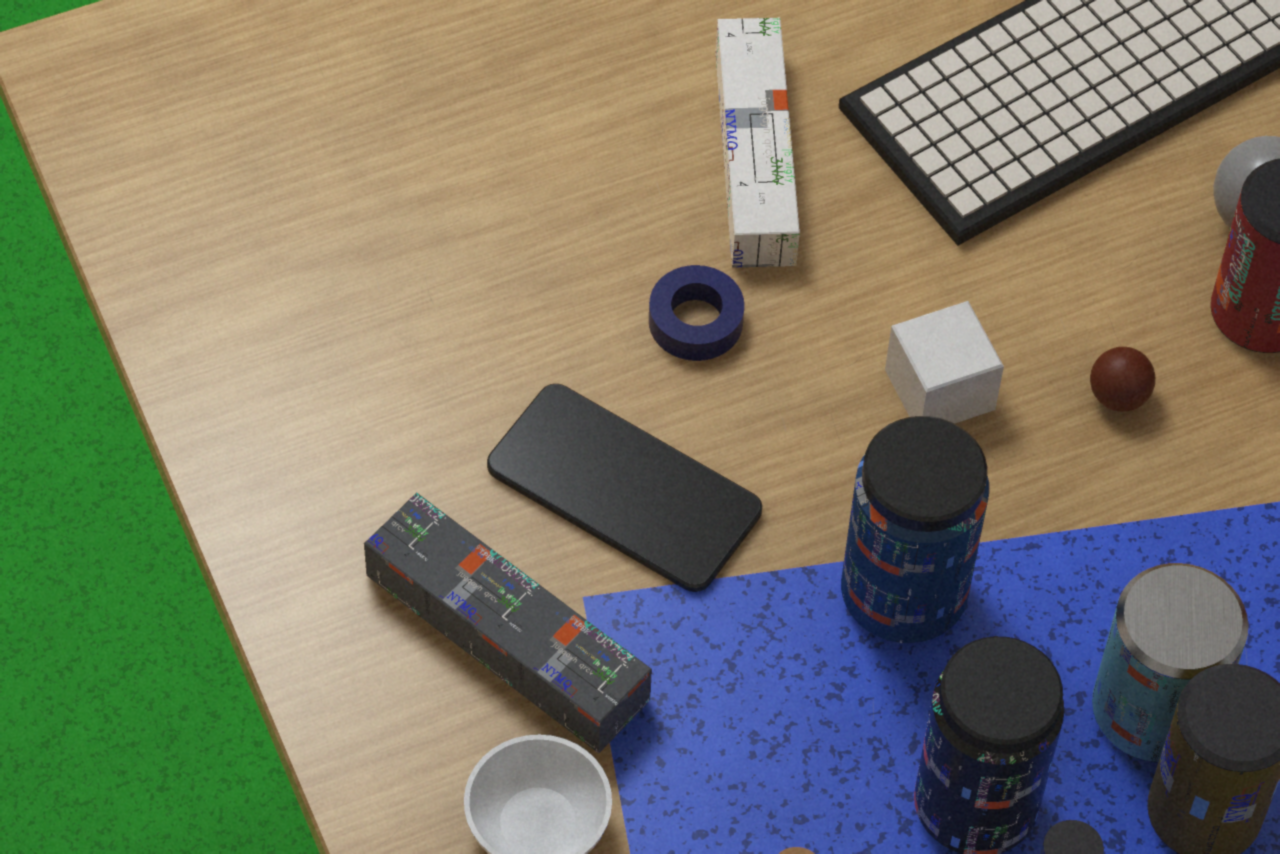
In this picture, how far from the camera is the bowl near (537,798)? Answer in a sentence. Judging by eye, the bowl near (537,798) is 2.02 meters from the camera.
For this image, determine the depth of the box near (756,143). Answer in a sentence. The distance from the camera to the box near (756,143) is 2.24 meters.
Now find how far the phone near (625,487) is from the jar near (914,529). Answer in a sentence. The estimated distance from the phone near (625,487) to the jar near (914,529) is 0.22 meters.
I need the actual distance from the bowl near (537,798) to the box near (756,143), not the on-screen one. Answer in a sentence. Measured in 3D, the distance from the bowl near (537,798) to the box near (756,143) is 0.46 meters.
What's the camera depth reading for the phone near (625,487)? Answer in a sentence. The image puts the phone near (625,487) at a depth of 2.13 meters.
